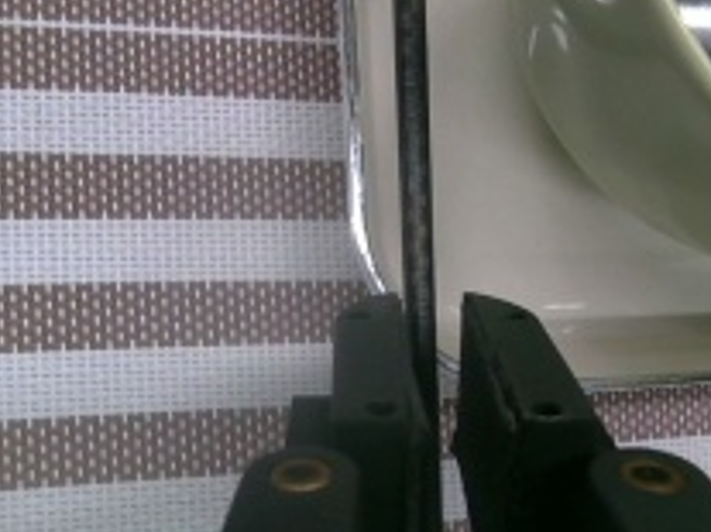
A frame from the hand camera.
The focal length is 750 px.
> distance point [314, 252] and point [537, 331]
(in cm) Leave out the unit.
5.6
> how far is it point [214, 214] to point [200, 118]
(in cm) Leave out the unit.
1.8
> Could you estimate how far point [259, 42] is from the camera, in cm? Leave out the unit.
14.2
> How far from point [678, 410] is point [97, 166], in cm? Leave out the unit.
12.3
